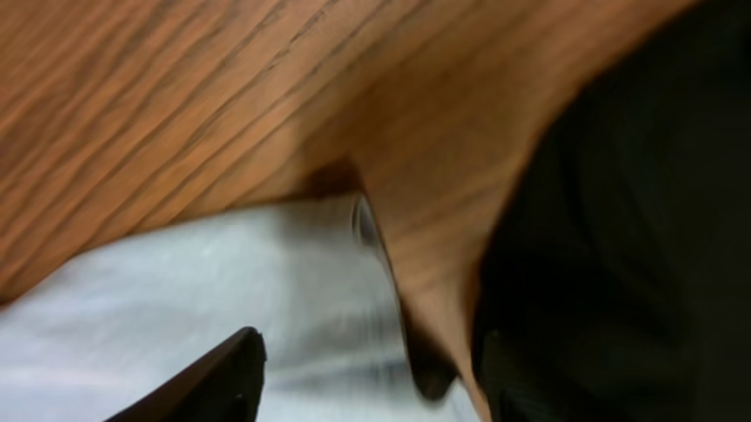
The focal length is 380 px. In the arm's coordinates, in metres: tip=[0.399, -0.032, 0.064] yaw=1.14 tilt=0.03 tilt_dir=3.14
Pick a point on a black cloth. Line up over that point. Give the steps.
Black cloth: pixel (611, 338)
Going straight down, the gripper lands at: (375, 225)
Error right in the image: about 0.104 m
Error up in the image: about -0.047 m
Image right, in the arm's axes = (cos(yaw), sin(yaw)) = (cos(1.14), sin(1.14)) = (0.418, 0.909)
Image up, in the arm's axes = (-sin(yaw), cos(yaw)) = (-0.909, 0.418)
Move = error right * image right + error up * image up = 0.104 * (0.418, 0.909) + (-0.047) * (-0.909, 0.418) = (0.086, 0.075) m
Target = tip + move = (0.399, -0.032) + (0.086, 0.075) = (0.485, 0.043) m
Length of the move = sqrt(0.086^2 + 0.075^2) = 0.114 m
Lined up to begin with (within 0.02 m)? 0.114 >= 0.02, so no
